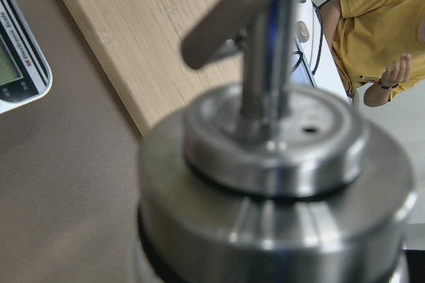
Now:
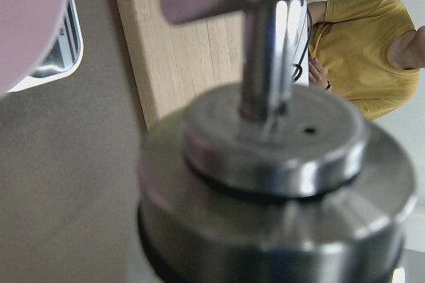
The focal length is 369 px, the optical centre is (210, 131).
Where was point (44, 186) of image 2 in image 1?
[49, 195]
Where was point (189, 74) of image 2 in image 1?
[170, 80]
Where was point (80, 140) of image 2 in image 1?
[76, 153]
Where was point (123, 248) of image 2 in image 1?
hidden
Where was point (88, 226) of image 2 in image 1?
[103, 227]
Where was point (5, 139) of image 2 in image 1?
[5, 159]
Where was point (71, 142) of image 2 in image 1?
[67, 155]
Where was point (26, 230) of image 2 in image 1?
[41, 233]
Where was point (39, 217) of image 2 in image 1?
[51, 221]
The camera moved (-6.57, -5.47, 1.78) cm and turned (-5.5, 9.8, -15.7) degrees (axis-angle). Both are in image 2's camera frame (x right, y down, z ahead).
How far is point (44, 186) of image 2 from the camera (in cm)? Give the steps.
Match in image 1: (49, 195)
Lens distortion: small
Without the rotation = (49, 195) rotated by (5.5, -9.8, 15.7) degrees = (-39, 105)
Shift in x = -39 - 44 = -83 px
Pixels from centre = -39 - 210 = -249 px
Depth = (focal length * move right - pixels from centre * move ahead) / shift = (369 * (-6.57) - (-249) * 1.78) / (-83) = (-2424.33 - (-443.22)) / (-83) = -1981.11 / (-83) = 23.9 cm
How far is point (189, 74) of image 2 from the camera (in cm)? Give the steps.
Match in image 1: (170, 80)
Lens distortion: small
Without the rotation = (170, 80) rotated by (5.5, -9.8, 15.7) degrees = (125, 23)
Shift in x = 125 - 189 = -64 px
Pixels from centre = 125 - 210 = -85 px
Depth = (focal length * move right - pixels from centre * move ahead) / shift = (369 * (-6.57) - (-85) * 1.78) / (-64) = (-2424.33 - (-151.3)) / (-64) = -2273.03 / (-64) = 35.5 cm
